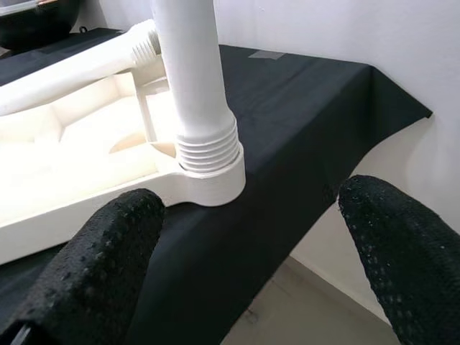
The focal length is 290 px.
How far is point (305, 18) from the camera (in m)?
0.46
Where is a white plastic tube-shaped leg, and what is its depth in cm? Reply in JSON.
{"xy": [208, 145], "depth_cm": 21.5}
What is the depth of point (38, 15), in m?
0.82
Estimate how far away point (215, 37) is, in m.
0.19
